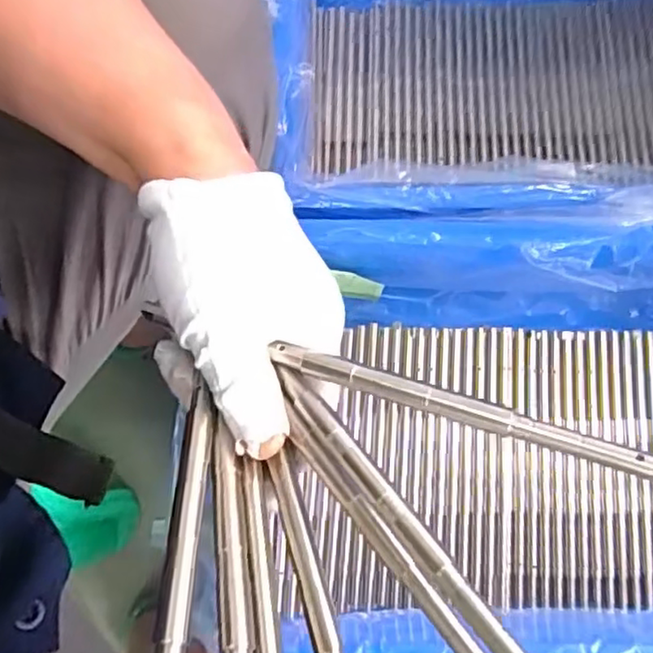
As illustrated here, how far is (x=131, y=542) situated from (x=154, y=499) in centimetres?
4.3

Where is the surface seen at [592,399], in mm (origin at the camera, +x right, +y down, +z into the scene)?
(222, 59, 527)

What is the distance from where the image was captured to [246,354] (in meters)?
0.226

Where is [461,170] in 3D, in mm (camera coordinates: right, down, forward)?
(104, -120, 472)

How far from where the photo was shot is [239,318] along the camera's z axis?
0.741ft

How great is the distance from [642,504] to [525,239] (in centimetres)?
23.0

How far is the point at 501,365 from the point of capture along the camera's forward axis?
0.534m

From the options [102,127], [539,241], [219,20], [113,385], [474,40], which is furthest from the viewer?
[113,385]

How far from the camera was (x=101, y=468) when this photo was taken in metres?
0.338

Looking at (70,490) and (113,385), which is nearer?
(70,490)

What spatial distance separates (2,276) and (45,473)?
0.107 metres

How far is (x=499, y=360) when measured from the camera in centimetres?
53.4

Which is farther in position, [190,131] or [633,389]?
[633,389]

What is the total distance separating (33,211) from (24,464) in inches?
4.91

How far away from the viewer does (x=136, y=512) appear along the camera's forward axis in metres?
0.665

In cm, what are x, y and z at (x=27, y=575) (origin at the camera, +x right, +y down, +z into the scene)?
(-15.2, 12.5, 35.3)

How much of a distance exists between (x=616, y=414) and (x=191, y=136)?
1.426ft

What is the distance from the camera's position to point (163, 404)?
682mm

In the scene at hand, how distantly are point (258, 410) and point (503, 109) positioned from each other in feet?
1.716

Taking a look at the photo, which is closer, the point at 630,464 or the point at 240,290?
the point at 630,464

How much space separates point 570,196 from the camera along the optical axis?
0.468 metres

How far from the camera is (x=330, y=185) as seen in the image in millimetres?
477

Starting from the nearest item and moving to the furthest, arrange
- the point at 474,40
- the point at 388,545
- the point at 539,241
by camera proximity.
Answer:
1. the point at 388,545
2. the point at 539,241
3. the point at 474,40
